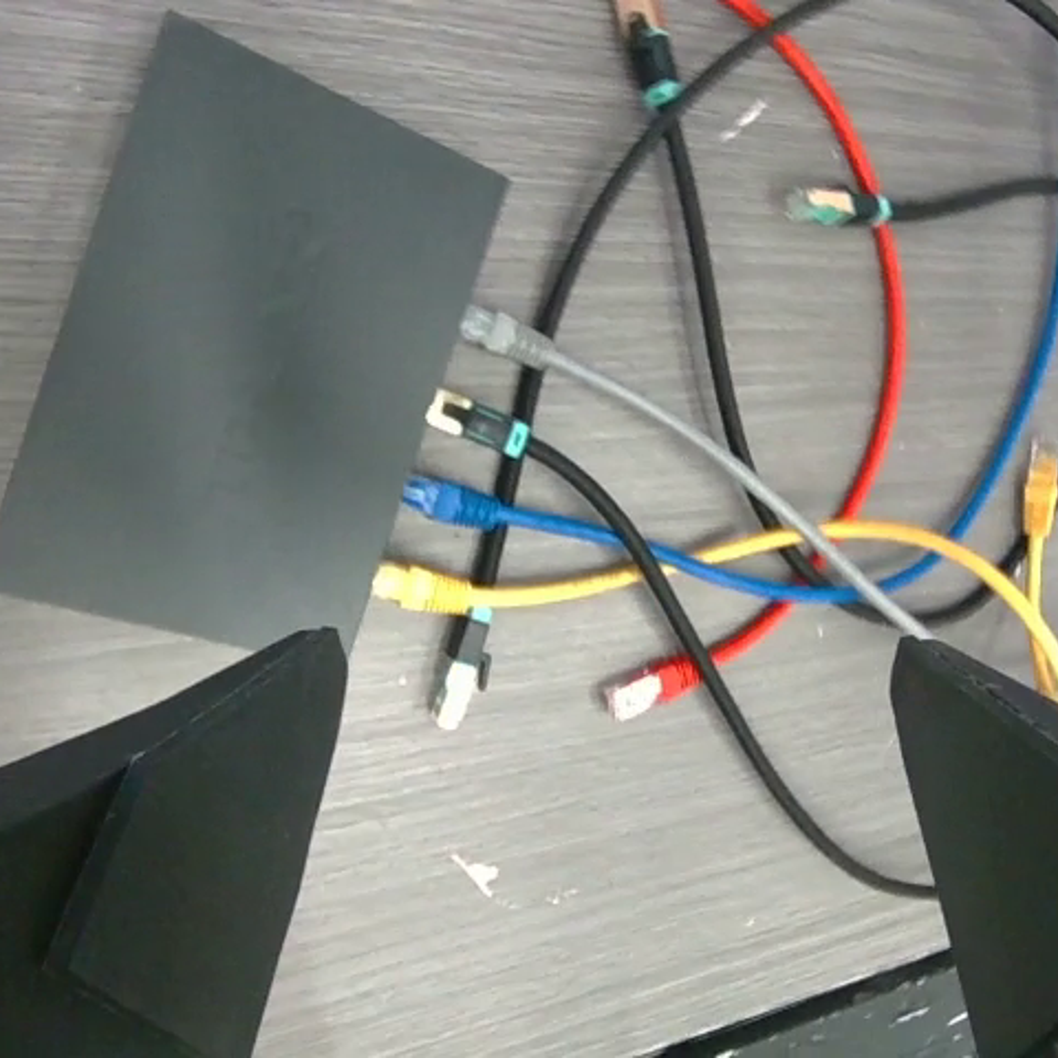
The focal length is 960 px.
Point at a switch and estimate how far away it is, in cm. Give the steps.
Pixel: (250, 331)
Edge pixels: (159, 627), (338, 95)
Apparent size = sqrt((338 - 159)**2 + (627 - 95)**2) = 561 px
Physical size ~ 15.7 cm
Depth = focal length * physical size / apparent size = 960 * 15.7 / 561 = 26.9 cm
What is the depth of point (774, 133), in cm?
35.3
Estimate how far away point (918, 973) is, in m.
0.465
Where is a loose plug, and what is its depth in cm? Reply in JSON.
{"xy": [455, 695], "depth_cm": 32.4}
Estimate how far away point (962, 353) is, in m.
0.411
